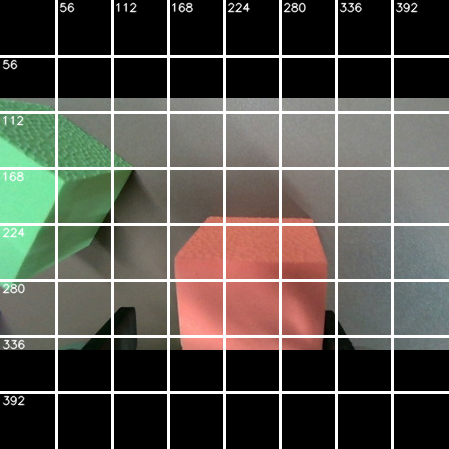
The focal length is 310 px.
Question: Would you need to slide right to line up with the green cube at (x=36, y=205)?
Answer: No.

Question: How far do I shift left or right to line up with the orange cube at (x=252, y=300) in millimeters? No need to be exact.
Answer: 13 mm to the right.

